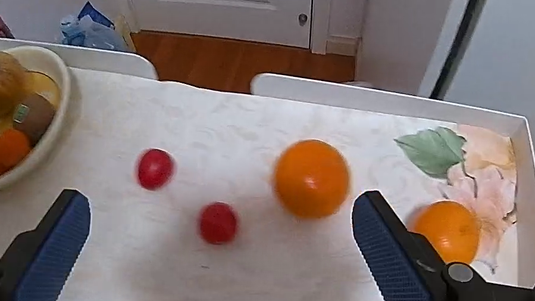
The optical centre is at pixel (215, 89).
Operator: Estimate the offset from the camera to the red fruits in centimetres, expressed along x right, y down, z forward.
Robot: (-5.2, 6.0, 29.4)
